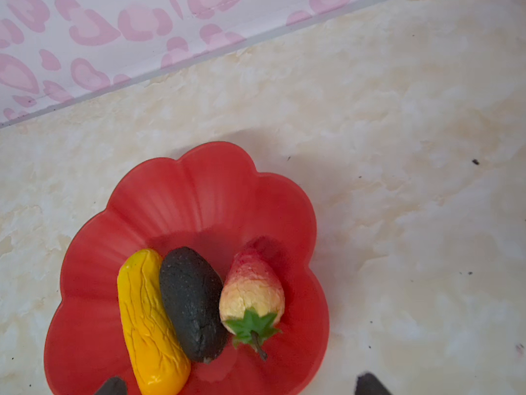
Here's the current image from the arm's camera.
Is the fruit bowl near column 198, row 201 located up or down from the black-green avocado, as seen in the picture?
up
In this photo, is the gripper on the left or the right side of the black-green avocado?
right
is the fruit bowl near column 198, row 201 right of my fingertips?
no
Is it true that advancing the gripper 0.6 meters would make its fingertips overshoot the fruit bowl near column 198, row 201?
yes
